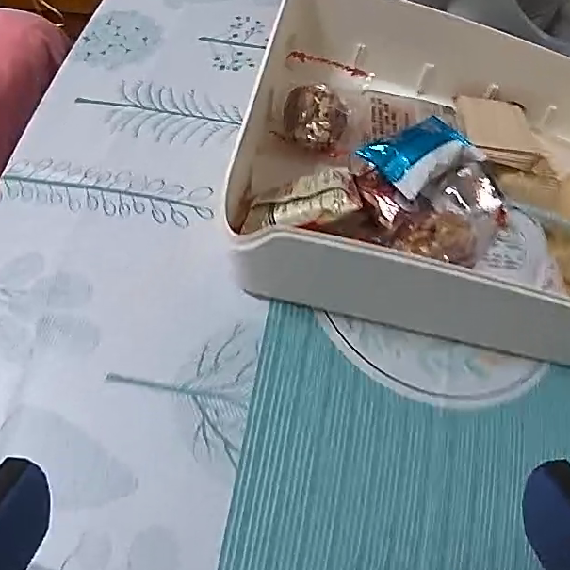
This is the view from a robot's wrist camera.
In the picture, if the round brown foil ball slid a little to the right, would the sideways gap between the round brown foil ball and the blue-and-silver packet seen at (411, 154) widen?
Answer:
no
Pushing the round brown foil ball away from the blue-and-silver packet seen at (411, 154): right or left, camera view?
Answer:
left
